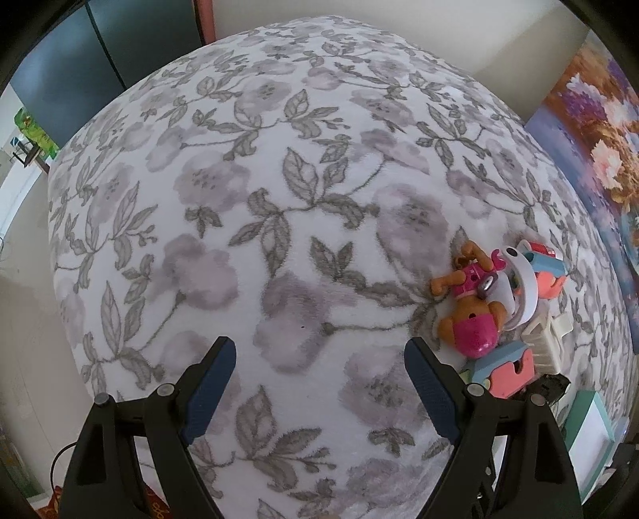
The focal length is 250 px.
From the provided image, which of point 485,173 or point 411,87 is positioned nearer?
point 485,173

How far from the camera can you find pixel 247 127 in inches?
7.73

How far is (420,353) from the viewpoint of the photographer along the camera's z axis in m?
0.094

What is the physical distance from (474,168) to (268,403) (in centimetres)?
27.9

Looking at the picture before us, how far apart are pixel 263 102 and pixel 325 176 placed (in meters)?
0.125

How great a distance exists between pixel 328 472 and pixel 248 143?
10.59 inches

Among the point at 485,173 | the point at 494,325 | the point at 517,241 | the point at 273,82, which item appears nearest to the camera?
the point at 494,325

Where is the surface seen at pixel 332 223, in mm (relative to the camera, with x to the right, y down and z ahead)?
(10, -36, 172)

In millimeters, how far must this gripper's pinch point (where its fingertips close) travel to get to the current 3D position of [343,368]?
33

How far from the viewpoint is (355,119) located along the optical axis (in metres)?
0.204

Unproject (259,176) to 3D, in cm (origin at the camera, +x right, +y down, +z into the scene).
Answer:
(-4.7, -7.8, 18.1)

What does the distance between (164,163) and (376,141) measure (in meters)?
0.201

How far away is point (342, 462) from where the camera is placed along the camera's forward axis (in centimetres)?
12.9

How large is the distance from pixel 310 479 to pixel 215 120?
324 millimetres

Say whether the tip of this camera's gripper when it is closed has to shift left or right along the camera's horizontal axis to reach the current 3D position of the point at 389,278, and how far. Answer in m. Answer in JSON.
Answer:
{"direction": "right", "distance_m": 0.049}

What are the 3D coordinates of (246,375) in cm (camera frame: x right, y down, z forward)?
(-4.6, 6.4, 14.2)

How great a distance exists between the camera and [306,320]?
15.3 cm

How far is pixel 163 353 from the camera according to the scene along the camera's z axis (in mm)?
141

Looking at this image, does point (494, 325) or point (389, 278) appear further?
point (389, 278)

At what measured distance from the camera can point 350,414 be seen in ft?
0.454

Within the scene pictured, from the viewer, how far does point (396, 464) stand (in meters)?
0.128

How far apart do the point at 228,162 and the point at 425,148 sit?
0.601ft

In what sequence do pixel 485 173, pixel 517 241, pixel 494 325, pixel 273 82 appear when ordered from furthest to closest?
pixel 273 82, pixel 485 173, pixel 517 241, pixel 494 325

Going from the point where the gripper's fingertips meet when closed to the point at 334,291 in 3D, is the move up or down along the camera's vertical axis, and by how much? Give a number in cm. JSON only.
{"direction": "up", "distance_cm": 2.4}

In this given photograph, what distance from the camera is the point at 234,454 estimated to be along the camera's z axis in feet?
0.414

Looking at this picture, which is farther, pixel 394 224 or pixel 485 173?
pixel 485 173

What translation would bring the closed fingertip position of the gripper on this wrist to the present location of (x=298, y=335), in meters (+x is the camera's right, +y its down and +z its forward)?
(-0.012, 0.004, 0.020)
